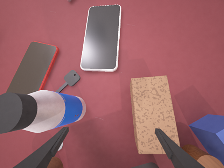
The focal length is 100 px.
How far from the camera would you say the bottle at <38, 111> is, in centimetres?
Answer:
8.8
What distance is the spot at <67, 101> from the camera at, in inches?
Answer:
4.8
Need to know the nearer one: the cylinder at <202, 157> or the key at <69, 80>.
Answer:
cylinder
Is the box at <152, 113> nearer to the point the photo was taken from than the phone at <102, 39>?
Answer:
yes
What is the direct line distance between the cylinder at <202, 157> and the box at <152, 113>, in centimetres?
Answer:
7.3
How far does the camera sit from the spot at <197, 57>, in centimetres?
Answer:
16.8
